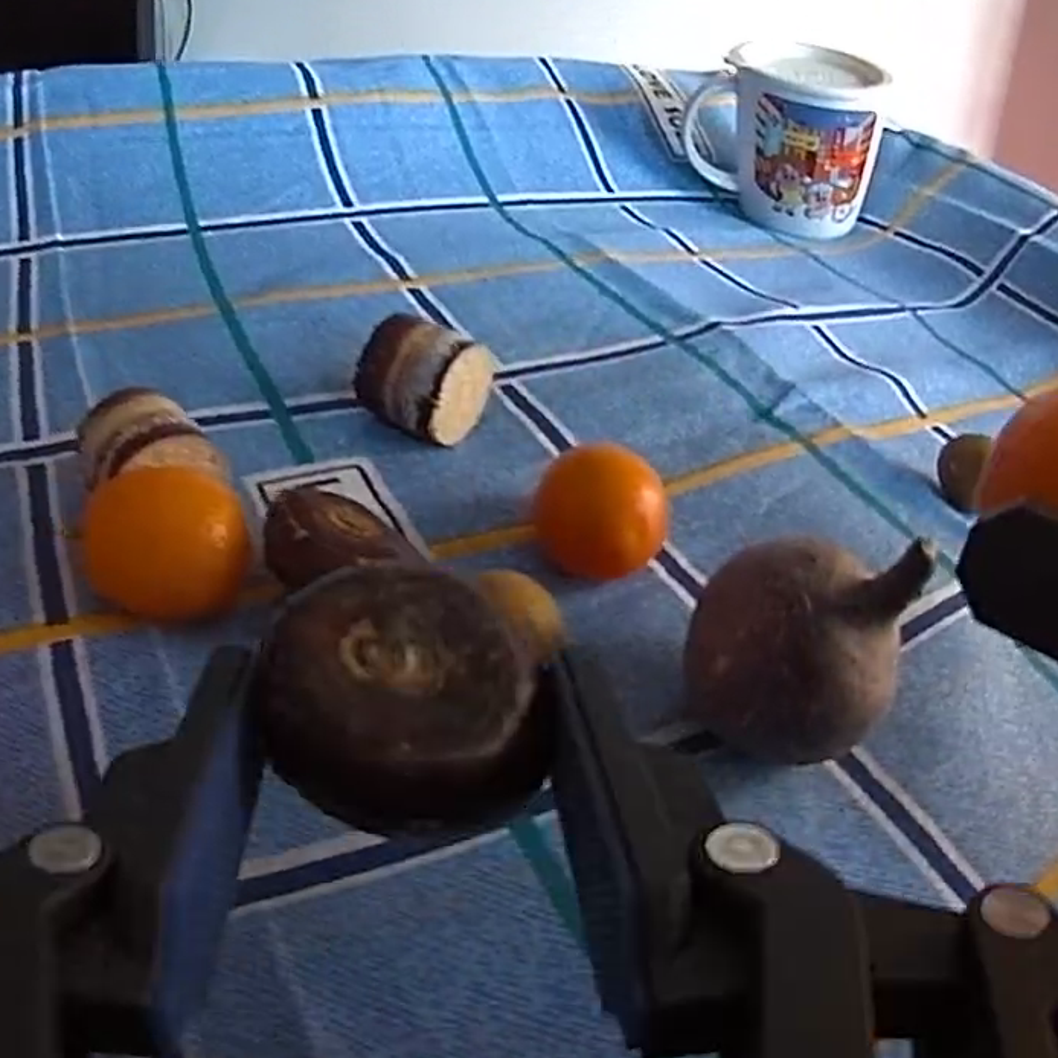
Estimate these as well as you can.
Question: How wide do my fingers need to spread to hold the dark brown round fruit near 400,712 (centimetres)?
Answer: 3.3 cm.

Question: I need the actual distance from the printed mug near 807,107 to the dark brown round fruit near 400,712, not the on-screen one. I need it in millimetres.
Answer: 450 mm.

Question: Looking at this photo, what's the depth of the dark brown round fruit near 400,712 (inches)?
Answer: 4.1 in.

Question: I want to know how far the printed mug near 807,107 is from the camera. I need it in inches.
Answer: 17.4 in.

